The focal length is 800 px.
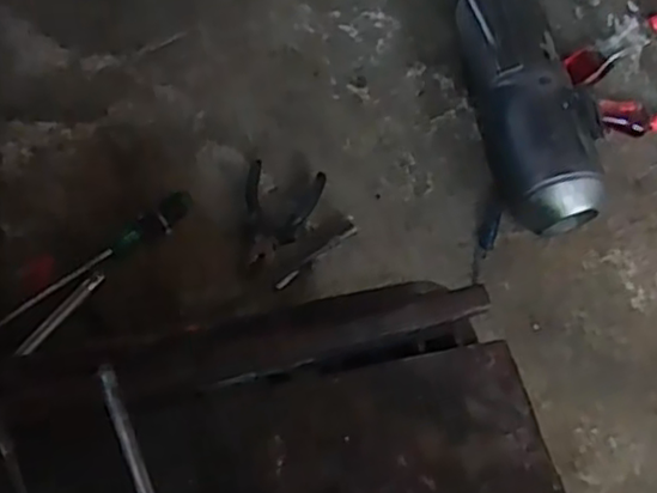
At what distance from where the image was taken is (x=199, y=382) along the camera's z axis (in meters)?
0.521

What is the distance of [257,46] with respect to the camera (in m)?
1.066

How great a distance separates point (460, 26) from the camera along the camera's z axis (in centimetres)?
105.4

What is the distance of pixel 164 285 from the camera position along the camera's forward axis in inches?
35.02

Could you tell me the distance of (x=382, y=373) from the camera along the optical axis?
1.756ft

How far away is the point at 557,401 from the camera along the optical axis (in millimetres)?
855

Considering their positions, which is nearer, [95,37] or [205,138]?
[205,138]

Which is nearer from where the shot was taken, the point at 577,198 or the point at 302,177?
the point at 577,198

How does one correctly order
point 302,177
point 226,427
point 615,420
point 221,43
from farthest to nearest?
point 221,43 → point 302,177 → point 615,420 → point 226,427

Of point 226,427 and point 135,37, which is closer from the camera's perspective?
point 226,427

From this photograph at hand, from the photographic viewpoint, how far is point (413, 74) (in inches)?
41.96

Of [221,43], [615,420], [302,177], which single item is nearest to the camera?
[615,420]

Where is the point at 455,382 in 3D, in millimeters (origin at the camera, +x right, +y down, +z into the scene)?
(85, 92, 537)

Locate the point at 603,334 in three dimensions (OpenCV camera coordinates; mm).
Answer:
(311, 100, 904)

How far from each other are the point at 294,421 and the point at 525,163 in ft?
1.614

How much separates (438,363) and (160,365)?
0.187m

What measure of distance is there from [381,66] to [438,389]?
0.631 metres

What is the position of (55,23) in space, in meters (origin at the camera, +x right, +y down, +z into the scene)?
(-0.391, -0.320, 1.135)

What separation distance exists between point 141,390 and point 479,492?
0.225 meters

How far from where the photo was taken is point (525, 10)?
97.1 cm

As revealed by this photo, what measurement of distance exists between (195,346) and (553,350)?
0.490 m

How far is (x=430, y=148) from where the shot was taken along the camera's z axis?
3.315ft

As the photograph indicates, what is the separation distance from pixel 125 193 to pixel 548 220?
49.7cm
